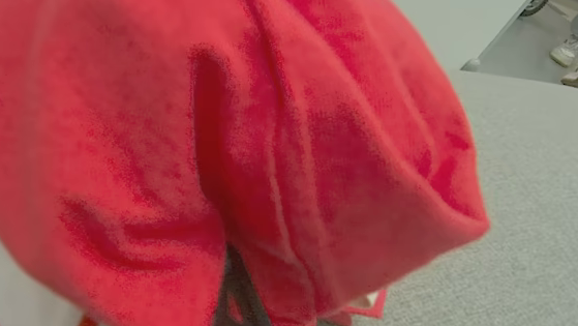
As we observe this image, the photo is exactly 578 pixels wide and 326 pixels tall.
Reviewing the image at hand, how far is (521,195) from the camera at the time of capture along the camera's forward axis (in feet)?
1.23

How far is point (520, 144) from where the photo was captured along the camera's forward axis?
44.5cm

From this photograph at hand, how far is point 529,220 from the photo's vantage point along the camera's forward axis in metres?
0.35

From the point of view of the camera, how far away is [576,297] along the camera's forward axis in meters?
0.31

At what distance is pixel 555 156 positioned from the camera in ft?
1.51

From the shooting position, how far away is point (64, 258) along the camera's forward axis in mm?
70
